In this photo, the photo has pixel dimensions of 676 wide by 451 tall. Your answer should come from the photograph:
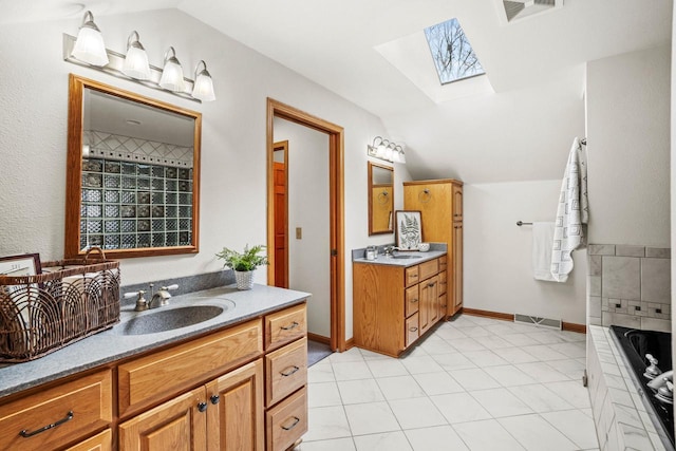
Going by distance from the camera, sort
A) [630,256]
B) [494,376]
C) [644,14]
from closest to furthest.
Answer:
[644,14] → [630,256] → [494,376]

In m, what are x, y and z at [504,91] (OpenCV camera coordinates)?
(1.44, -1.16, 2.77)

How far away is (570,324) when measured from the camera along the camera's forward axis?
3.38 meters

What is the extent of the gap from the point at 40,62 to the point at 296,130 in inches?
83.6

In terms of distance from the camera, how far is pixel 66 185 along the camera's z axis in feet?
4.18

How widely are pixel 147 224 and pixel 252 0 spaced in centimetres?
122

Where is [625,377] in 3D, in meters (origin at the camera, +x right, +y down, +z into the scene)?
(1.30, 0.68, 1.44)

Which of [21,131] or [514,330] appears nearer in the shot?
[21,131]

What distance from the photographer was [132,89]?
1484 mm

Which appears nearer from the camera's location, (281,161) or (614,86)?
(614,86)

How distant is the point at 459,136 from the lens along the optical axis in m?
3.36

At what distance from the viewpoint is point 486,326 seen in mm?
3529

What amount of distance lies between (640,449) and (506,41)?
2092 millimetres

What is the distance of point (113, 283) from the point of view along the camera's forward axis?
1168mm

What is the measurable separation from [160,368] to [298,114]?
74.0 inches

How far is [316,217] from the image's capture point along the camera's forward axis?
3035 millimetres

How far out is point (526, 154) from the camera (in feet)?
10.7

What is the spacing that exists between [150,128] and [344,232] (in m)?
1.72

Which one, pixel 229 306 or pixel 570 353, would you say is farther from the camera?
pixel 570 353

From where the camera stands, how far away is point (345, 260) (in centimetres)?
288

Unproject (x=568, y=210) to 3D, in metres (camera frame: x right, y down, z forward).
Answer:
(1.52, -0.10, 2.10)

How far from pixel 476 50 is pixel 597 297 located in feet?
5.91

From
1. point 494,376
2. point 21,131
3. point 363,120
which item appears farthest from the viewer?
point 363,120
